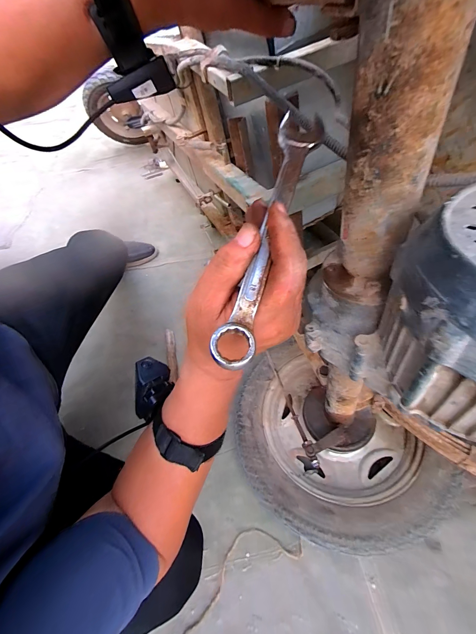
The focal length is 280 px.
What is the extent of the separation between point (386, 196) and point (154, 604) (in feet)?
1.493

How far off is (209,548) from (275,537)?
126 millimetres

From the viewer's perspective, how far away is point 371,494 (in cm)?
49.7

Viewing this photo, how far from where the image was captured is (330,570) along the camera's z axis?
519 mm

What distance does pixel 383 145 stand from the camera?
176mm

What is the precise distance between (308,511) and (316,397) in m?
0.211

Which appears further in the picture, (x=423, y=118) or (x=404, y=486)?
(x=404, y=486)

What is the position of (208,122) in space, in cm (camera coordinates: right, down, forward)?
(-6.9, -45.7, 65.0)

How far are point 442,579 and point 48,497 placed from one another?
632 mm

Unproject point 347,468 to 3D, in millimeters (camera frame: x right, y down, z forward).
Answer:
(222, 309, 564)

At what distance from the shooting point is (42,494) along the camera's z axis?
0.781ft

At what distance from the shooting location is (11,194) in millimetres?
1332

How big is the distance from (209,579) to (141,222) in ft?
3.900

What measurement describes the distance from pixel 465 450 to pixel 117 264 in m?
0.726

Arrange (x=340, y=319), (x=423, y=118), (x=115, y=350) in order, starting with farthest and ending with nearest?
1. (x=115, y=350)
2. (x=340, y=319)
3. (x=423, y=118)

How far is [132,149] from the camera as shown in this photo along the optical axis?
1612mm

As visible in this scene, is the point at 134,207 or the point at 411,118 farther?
the point at 134,207

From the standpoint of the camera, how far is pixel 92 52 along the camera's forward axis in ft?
0.865

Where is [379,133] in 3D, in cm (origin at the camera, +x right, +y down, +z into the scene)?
(8.8, -11.4, 17.2)

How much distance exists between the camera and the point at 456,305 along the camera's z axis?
0.136 m

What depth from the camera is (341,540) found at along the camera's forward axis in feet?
1.496

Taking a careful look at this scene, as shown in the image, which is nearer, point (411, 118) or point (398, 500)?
point (411, 118)

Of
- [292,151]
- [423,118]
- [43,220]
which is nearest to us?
[423,118]
